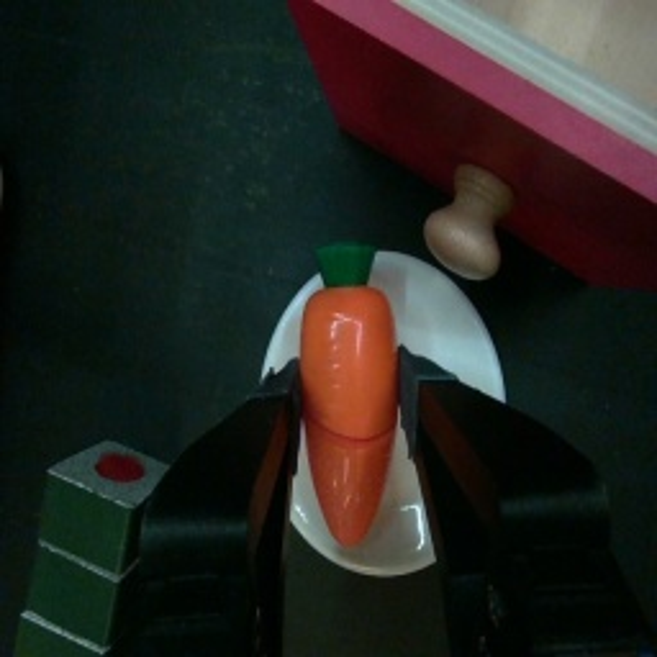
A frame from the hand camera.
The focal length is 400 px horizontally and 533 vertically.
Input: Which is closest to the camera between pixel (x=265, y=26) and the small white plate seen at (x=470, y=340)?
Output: the small white plate seen at (x=470, y=340)
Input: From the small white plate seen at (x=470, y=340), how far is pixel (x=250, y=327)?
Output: 10.3 centimetres
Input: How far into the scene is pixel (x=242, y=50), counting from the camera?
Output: 19.8 centimetres
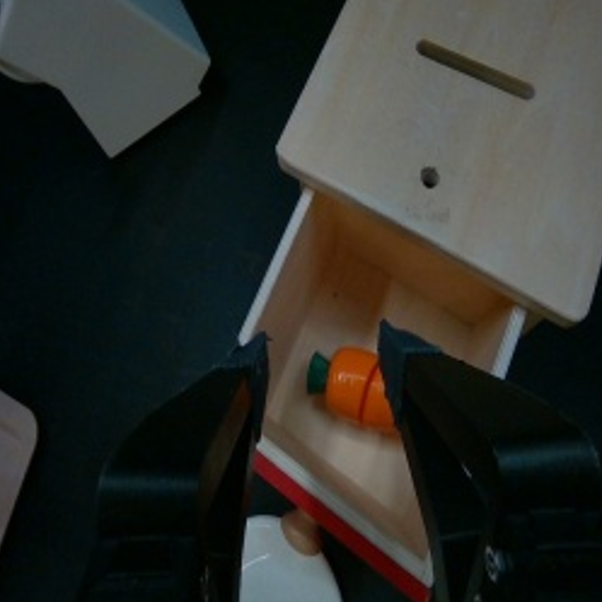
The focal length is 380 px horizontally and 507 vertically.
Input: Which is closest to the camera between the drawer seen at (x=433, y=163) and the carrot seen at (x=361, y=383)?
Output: the drawer
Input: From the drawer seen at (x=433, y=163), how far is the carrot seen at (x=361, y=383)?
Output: 10.5 centimetres
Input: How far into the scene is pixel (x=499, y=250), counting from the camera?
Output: 16.8 centimetres
